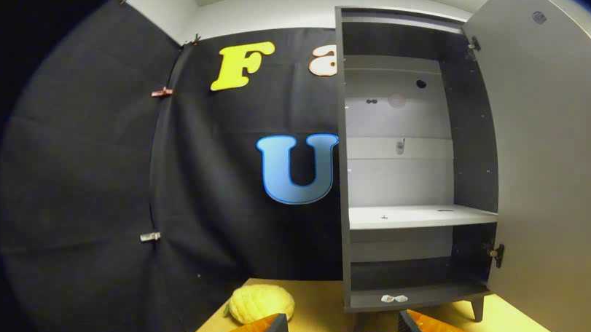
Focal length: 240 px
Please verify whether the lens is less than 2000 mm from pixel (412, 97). Yes.
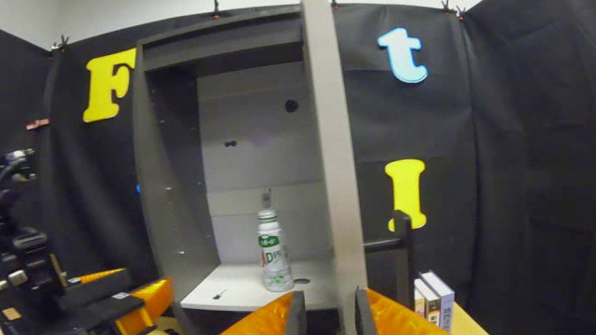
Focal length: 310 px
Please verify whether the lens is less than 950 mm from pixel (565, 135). Yes.
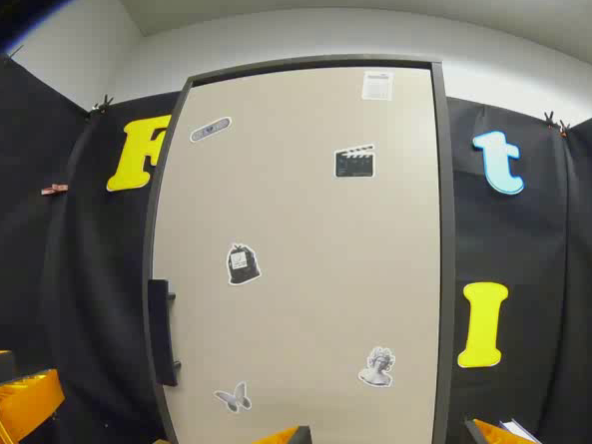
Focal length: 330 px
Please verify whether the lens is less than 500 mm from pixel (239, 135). Yes.
